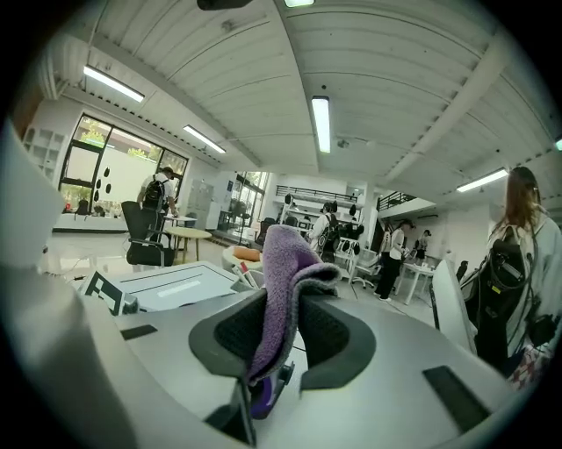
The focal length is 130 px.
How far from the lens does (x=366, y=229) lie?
2.97m

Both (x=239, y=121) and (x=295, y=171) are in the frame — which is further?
(x=295, y=171)

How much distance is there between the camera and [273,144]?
2827mm

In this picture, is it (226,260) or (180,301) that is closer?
(180,301)

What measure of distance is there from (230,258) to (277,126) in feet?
8.66

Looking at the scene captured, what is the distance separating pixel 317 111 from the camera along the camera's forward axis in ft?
4.24

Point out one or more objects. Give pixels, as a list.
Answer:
- cloth (284, 281)

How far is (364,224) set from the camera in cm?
294.5

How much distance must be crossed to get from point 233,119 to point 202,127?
37.53 inches

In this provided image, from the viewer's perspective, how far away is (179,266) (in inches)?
19.41

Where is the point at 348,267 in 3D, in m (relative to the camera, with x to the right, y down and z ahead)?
(1.709, 1.115, 3.258)

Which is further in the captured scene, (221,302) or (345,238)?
(345,238)

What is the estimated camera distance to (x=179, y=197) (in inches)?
142.09

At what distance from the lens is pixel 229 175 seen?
4786mm

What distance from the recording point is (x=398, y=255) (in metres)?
2.01

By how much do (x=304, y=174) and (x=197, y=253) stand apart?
10.817 feet

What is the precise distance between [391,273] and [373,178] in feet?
7.92

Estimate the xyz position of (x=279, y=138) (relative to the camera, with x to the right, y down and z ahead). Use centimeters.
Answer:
(-10.1, -187.5, 256.1)
